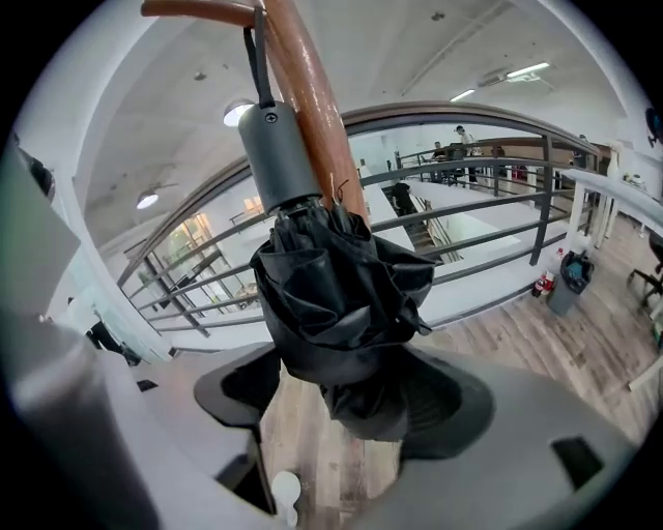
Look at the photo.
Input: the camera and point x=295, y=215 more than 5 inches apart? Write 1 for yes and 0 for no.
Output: 0
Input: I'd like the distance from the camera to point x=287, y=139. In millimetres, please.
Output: Close to 73 millimetres.
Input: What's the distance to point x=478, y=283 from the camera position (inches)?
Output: Roughly 30.7 inches.
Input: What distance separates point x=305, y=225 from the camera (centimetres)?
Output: Depth: 7.6 centimetres.
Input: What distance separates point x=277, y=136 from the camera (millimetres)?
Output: Approximately 71 millimetres.
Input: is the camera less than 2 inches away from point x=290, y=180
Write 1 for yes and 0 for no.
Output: 0
